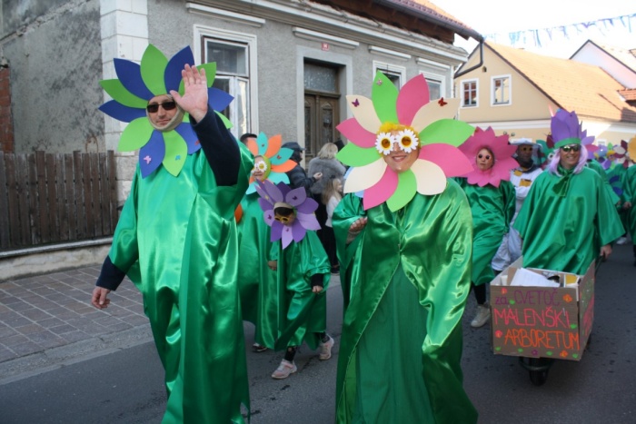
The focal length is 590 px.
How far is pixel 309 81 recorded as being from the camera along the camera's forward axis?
457 inches

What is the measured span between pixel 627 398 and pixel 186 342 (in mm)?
3145

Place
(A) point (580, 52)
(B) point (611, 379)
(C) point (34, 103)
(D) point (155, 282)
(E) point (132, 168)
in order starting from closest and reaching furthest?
(D) point (155, 282)
(B) point (611, 379)
(E) point (132, 168)
(C) point (34, 103)
(A) point (580, 52)

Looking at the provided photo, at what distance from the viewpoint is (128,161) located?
28.7ft

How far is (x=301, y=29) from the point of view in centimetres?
1080

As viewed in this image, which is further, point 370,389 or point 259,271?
point 259,271

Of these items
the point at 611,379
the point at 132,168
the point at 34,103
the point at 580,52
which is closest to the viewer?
the point at 611,379

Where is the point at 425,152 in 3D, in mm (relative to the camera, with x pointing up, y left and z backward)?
(313, -562, -3059)

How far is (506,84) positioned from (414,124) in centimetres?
3010

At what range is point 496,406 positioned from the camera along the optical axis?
3955 millimetres

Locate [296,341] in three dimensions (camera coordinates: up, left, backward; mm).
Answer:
(-993, 163, -4480)

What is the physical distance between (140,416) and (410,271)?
2.14 meters

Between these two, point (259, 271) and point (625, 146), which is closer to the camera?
point (259, 271)

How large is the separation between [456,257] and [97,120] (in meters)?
7.85

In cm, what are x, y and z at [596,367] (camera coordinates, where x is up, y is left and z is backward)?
(-123, -221, -466)

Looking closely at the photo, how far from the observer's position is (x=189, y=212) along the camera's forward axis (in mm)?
2744

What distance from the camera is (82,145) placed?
9.73m

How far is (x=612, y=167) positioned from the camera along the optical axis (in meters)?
11.1

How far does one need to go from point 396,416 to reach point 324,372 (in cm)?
178

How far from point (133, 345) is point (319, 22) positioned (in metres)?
7.69

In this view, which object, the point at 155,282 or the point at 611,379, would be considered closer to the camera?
the point at 155,282

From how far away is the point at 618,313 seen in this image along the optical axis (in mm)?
6242

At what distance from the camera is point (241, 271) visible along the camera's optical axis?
4699mm
